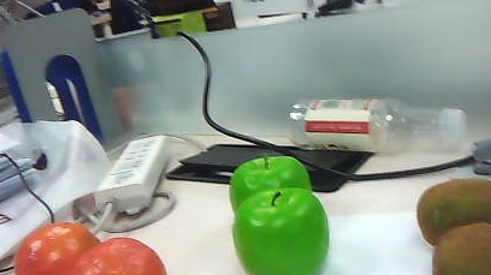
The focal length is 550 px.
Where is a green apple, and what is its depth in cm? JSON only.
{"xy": [282, 225], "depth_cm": 41.7}
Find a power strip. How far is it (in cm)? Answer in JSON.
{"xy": [129, 187], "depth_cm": 62.8}
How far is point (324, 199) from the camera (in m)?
0.577
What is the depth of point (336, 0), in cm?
83.3
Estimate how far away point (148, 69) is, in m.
0.896
